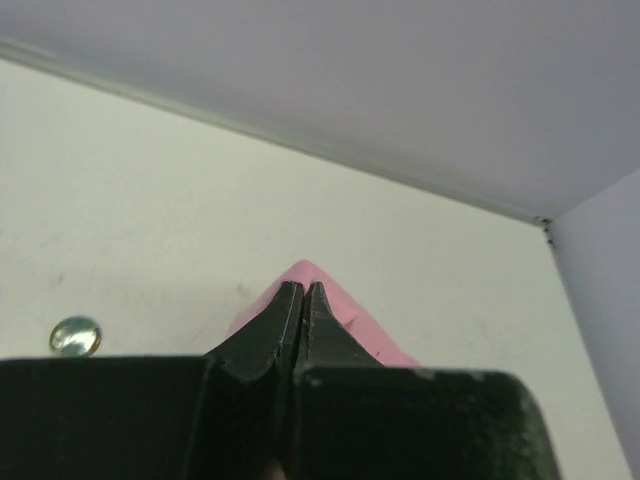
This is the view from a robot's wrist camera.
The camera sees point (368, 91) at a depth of 0.572 m.
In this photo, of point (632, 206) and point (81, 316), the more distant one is point (632, 206).
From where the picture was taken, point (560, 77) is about 0.554 m away.
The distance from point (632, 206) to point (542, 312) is 0.270 m.
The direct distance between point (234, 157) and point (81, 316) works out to 0.296 m.
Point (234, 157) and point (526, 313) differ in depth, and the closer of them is point (234, 157).
